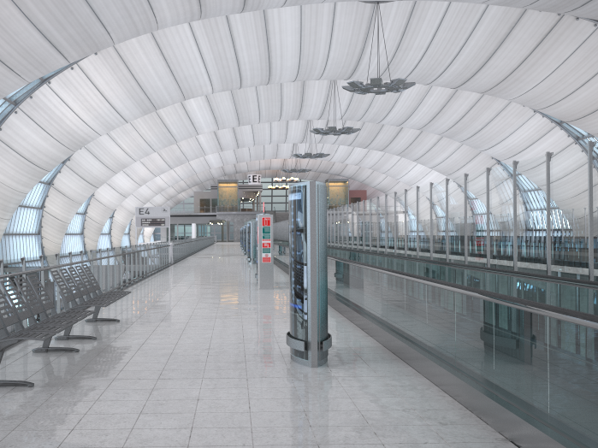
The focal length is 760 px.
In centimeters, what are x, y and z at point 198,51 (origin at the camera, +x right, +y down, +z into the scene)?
(-600, -1023, 4477)

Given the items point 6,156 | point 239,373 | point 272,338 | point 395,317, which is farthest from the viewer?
point 6,156

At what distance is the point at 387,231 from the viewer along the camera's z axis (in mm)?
17013

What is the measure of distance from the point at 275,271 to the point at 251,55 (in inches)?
892

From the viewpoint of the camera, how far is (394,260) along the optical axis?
14954 mm

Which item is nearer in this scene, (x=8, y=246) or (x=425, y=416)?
(x=425, y=416)

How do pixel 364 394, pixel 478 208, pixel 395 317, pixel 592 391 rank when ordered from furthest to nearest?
pixel 478 208 > pixel 395 317 > pixel 364 394 > pixel 592 391

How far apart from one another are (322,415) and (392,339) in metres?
3.13

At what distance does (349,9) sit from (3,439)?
41.2m

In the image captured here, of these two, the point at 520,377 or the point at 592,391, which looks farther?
the point at 520,377

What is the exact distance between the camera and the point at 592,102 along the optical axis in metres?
49.6

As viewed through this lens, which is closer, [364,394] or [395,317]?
[364,394]

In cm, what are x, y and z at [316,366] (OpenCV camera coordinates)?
(17, 144, 767)

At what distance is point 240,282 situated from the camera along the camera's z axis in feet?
68.8

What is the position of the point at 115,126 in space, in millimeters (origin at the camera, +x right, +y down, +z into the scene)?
(-12352, -6525, 50284)

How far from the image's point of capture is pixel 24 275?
32.5ft

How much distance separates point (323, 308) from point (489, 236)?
3.40 meters

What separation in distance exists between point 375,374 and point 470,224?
4.41m

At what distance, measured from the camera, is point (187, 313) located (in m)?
12.9

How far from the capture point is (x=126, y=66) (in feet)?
144

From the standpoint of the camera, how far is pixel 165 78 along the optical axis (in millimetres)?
46241

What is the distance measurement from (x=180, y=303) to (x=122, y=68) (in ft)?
106

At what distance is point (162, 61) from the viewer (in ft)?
147
